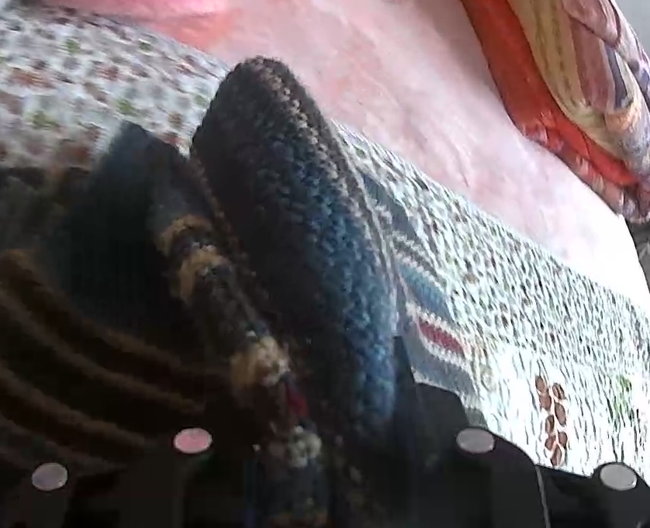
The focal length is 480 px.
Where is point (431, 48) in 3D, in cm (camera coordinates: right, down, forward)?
(15.6, -31.4, 63.4)

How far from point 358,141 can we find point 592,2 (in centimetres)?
57.0

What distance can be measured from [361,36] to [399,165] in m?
0.195

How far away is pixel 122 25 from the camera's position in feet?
0.972

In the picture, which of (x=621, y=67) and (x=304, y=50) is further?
(x=621, y=67)

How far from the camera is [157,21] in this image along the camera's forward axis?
12.57 inches

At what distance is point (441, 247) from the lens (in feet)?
1.403

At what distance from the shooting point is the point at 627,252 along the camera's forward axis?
33.47 inches

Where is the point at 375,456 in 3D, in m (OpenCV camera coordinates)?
(0.009, 0.037, 0.085)

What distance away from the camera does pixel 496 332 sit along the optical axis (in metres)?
0.434

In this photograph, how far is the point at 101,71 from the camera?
0.266 m

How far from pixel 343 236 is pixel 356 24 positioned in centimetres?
50.2

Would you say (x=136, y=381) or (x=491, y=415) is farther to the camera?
(x=491, y=415)

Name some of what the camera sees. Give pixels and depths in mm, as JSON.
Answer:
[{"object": "bed", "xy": [406, 91], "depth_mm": 526}]

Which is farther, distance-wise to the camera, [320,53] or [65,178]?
[320,53]

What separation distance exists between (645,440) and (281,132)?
0.748m

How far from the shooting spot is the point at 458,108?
595 millimetres

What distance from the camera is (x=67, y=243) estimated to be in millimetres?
200
